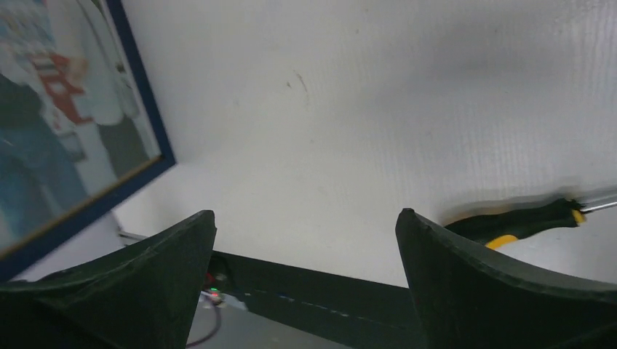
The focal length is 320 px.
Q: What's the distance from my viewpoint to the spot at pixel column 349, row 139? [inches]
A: It's roughly 11.7 in from the lens.
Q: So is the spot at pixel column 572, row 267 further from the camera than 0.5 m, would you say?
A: Nope
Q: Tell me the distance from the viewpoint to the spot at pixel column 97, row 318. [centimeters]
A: Roughly 6.5 cm.
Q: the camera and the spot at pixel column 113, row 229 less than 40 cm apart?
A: Nope
